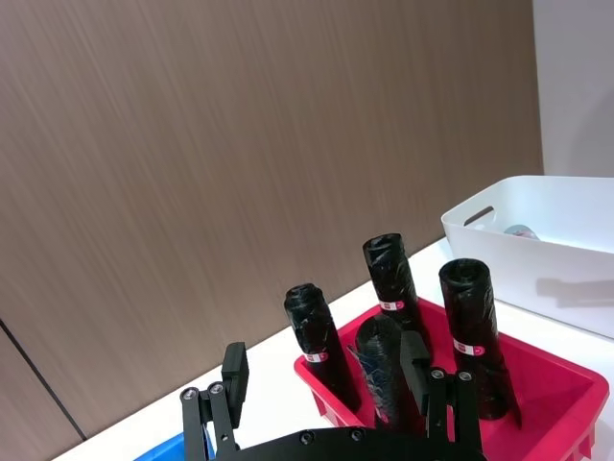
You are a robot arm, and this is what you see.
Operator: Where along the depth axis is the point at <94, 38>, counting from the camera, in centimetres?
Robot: I'd estimate 43.8 centimetres.
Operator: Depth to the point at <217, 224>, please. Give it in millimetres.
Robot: It's 545 millimetres away.
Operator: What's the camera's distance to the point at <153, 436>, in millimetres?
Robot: 485 millimetres from the camera.
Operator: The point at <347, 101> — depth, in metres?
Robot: About 0.602 metres.
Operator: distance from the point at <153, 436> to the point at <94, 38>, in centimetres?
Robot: Close to 49.6 centimetres.
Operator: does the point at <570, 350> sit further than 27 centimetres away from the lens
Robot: Yes
